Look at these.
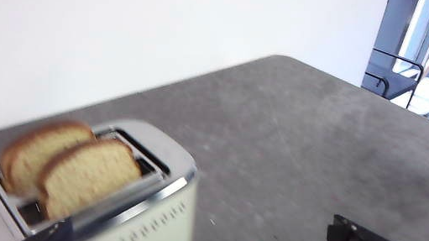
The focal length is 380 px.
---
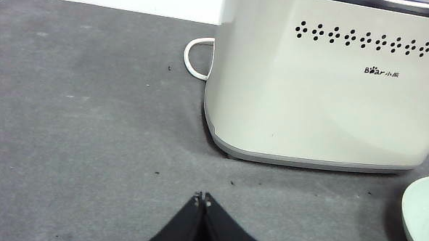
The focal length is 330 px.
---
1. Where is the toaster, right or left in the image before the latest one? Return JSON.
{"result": "left"}
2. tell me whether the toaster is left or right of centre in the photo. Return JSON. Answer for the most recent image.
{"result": "right"}
